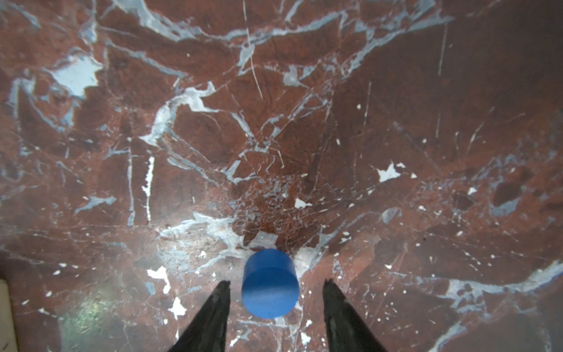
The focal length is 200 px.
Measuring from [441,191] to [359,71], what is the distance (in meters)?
0.079

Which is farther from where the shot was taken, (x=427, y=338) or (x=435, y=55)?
(x=427, y=338)

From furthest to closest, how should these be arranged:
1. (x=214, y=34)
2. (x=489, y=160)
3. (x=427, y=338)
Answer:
(x=427, y=338) → (x=489, y=160) → (x=214, y=34)

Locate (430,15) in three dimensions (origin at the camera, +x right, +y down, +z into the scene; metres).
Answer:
(0.073, -0.071, 0.093)

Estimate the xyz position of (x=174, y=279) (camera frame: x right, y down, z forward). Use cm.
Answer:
(-5.8, 5.5, 11.5)

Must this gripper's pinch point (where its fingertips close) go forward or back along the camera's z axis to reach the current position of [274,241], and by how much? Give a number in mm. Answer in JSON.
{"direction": "forward", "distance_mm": 19}

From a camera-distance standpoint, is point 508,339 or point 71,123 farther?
point 508,339

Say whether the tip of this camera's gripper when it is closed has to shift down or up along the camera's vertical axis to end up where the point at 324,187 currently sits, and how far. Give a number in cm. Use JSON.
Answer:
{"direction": "up", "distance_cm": 4.6}

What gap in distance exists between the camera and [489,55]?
9.8 centimetres

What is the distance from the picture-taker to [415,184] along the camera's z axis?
111 millimetres

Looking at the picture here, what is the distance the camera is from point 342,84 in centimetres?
9.7

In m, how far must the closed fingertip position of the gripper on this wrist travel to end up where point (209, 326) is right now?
0.035

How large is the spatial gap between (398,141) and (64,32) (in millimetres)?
163

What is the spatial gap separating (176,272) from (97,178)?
0.062 m

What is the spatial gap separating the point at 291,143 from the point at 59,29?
112mm

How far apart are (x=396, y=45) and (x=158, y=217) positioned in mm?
145

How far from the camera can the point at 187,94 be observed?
94 mm

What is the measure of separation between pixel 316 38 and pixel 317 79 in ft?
0.054

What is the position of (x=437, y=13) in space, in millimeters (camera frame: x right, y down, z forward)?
(76, -72, 93)

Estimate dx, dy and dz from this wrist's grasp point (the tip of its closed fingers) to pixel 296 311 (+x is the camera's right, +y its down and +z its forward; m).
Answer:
(0.015, 0.029, 0.031)

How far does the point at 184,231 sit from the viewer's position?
109 millimetres

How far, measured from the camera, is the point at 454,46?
96 millimetres

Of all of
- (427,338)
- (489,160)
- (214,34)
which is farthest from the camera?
(427,338)

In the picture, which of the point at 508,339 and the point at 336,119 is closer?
the point at 336,119

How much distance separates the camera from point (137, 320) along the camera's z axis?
12.0 cm

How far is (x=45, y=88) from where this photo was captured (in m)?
0.090

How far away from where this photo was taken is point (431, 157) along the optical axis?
108 mm
